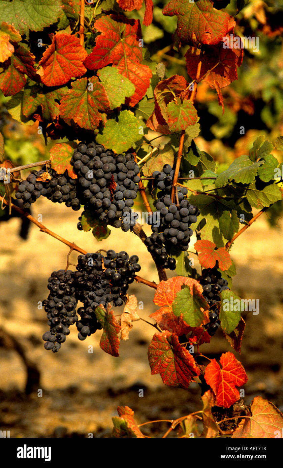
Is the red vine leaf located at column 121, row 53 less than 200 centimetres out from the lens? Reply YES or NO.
YES
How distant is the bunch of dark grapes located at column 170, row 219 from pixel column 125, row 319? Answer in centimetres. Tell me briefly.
Around 16.7 centimetres, point to point.
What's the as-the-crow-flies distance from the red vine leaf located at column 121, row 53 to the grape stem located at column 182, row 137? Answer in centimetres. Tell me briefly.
They're about 16.4 centimetres apart.
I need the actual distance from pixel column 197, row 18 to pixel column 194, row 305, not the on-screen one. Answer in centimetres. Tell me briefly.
Close to 42.6 centimetres.
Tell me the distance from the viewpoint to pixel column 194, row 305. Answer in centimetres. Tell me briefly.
Estimated at 90.6 centimetres.
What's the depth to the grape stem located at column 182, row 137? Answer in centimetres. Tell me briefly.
I'd say 93.1 centimetres.
